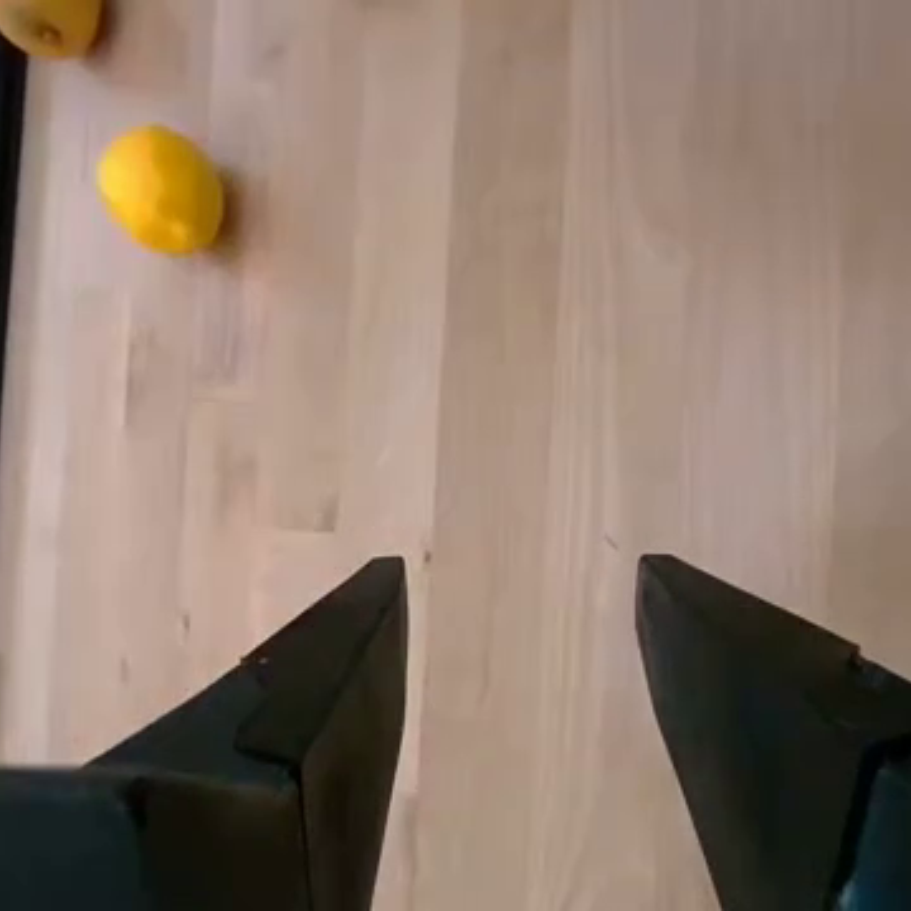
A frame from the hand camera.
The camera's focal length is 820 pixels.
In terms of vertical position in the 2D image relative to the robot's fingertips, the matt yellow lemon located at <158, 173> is further up.
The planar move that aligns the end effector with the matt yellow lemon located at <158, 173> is 0.13 meters to the left and 0.05 meters up.
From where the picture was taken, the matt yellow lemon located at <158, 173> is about 0.35 meters away.
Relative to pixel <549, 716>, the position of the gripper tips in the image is higher.
